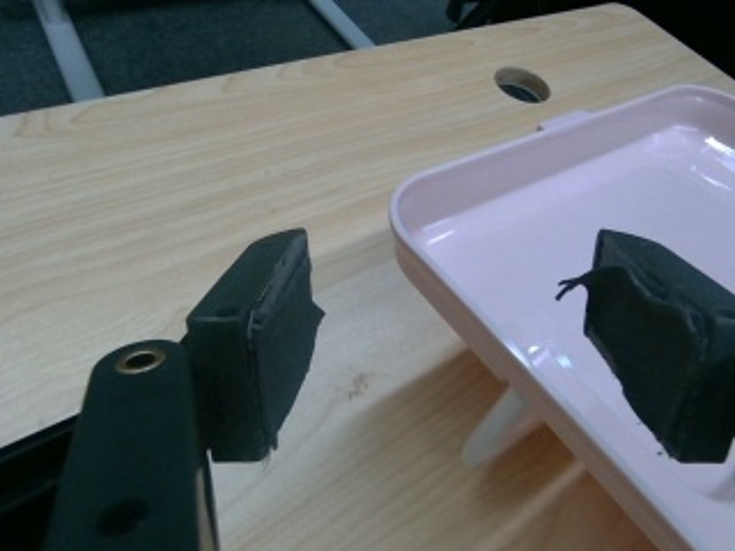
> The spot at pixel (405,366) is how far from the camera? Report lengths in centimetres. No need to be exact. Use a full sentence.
The spot at pixel (405,366) sits 25 cm from the camera.
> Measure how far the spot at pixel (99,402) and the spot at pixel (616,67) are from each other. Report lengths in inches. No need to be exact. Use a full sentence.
The distance from the spot at pixel (99,402) to the spot at pixel (616,67) is 21 in.
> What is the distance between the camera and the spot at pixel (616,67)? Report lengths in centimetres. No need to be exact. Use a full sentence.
The spot at pixel (616,67) lies at roughly 46 cm from the camera.
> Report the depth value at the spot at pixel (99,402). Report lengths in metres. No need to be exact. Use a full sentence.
Relative to the camera, the spot at pixel (99,402) sits at a depth of 0.07 m.
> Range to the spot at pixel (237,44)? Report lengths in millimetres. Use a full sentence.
The estimated depth of the spot at pixel (237,44) from the camera is 1478 mm.
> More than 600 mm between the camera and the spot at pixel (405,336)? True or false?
false
